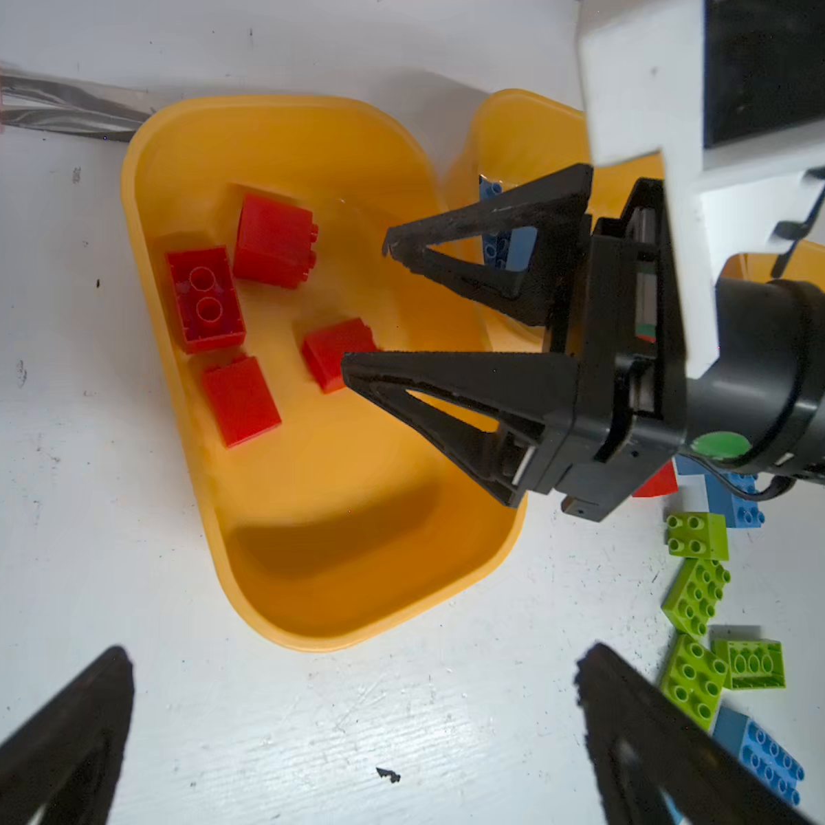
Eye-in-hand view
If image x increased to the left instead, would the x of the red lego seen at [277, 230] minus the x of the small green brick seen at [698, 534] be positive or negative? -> Positive.
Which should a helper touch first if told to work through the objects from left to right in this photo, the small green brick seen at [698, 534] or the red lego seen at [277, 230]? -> The red lego.
